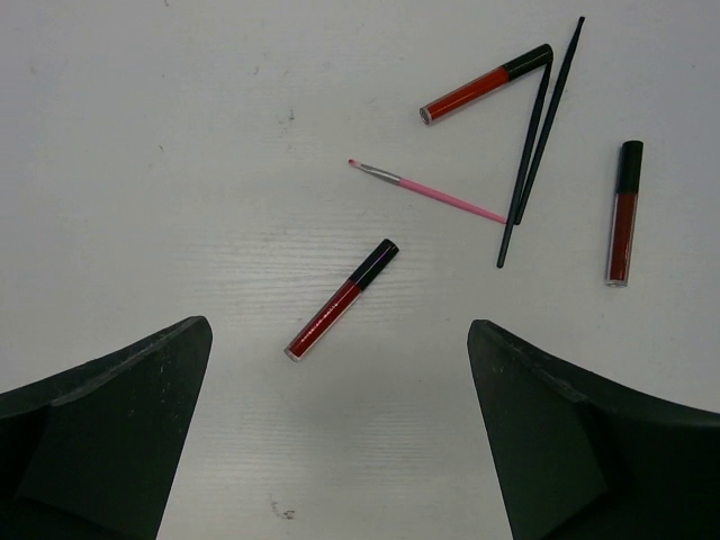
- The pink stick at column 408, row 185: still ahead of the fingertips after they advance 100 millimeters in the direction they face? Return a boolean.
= True
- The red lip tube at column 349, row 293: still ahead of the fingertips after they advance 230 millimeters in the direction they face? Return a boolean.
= False
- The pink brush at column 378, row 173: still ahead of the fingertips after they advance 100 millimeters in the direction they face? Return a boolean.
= True
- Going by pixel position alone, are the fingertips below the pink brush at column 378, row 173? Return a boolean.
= True
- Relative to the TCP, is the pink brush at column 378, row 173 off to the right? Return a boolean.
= True
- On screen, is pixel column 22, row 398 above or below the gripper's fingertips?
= Below
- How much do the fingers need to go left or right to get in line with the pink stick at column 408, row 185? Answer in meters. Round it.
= right 0.04
